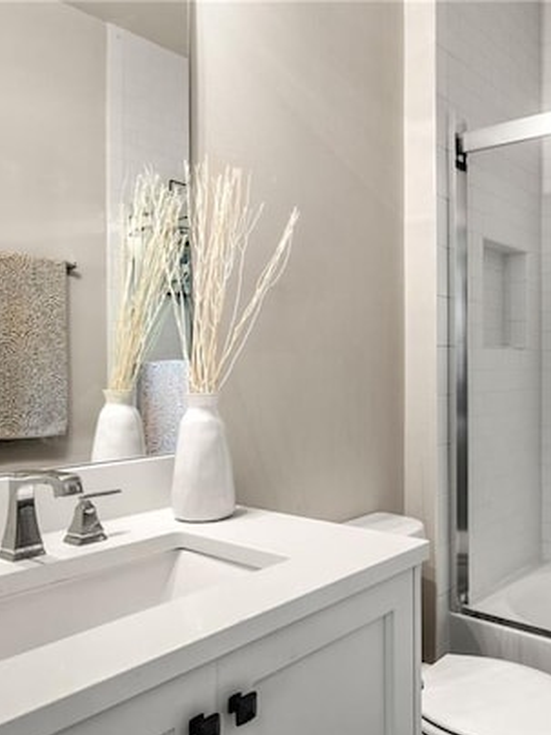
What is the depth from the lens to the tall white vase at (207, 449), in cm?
122.5
